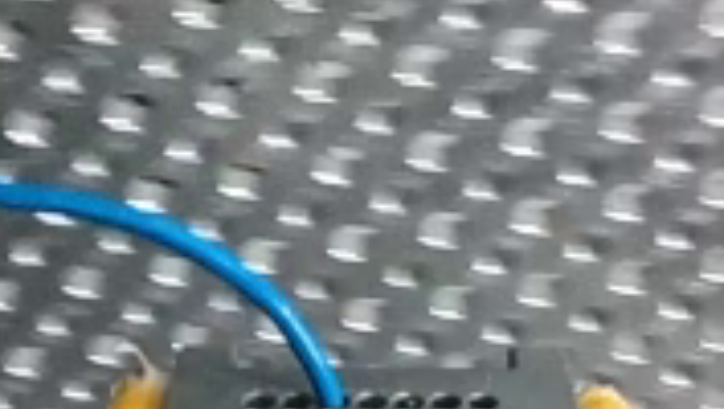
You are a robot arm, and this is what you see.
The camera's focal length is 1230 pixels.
- how much further back is pixel (668, 398) compared to pixel (34, 67)
(a) 0.031 m
(b) 0.046 m
- b
- Where along the depth axis is pixel (145, 149), counting from the camera?
(a) 0.482 m
(b) 0.907 m
(c) 0.256 m
- c
- Given 0.1 m, is pixel (198, 83) nearer the camera than that?
(a) No
(b) Yes
- a
- So how far away from us is pixel (67, 47) in this picture?
(a) 0.244 m
(b) 0.151 m
- a
- Looking at this photo, what's the depth of pixel (419, 288)?
(a) 0.179 m
(b) 0.275 m
- b
- how far away is pixel (222, 235) from the camera in this shot
(a) 0.141 m
(b) 0.268 m
- b
